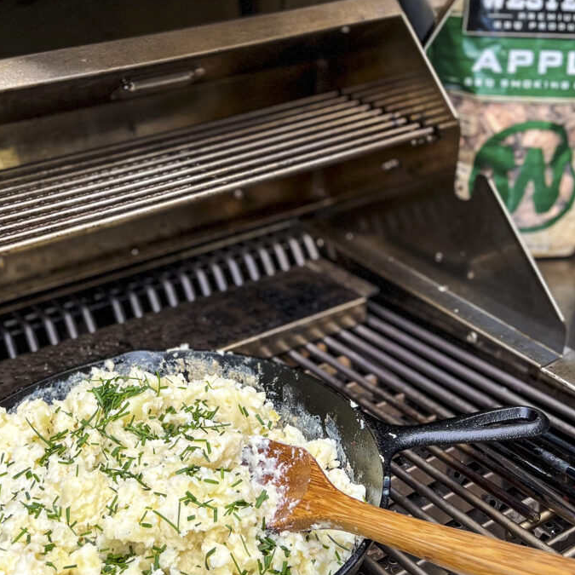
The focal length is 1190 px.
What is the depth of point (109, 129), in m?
1.01
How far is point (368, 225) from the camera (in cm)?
113.2
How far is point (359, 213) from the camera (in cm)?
113.7
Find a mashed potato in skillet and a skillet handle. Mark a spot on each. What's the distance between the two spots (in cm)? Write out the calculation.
Mashed potato in skillet: at (130, 519), depth ≈ 75.1 cm
Skillet handle: at (464, 428), depth ≈ 79.9 cm
Gap in the image plane ≈ 22.8 cm
Depth gap = 79.9 − 75.1 = 4.8 cm
Straight-line distance = √(gap in the image plane² + depth gap²) = √(22.8² + 4.8²) = 23.3 cm
